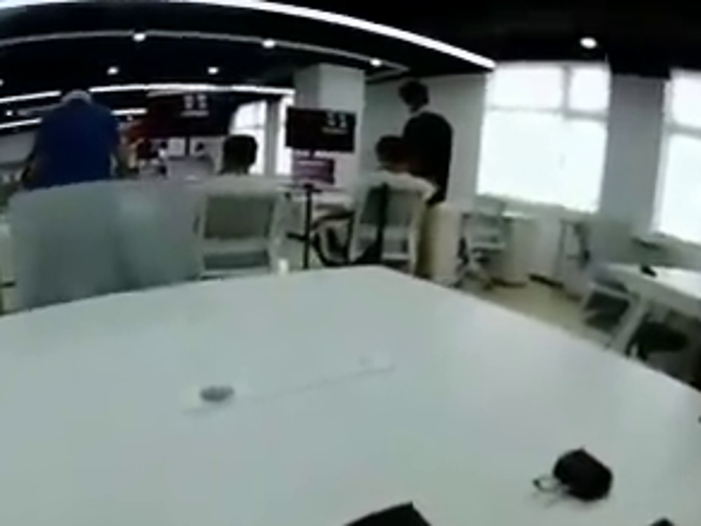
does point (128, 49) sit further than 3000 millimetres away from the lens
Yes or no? yes
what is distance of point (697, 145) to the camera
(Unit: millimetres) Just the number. 3377
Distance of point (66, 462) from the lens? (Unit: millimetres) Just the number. 405
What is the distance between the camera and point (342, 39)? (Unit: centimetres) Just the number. 528.8
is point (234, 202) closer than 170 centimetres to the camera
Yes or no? no
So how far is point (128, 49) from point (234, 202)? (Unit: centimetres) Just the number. 414.3
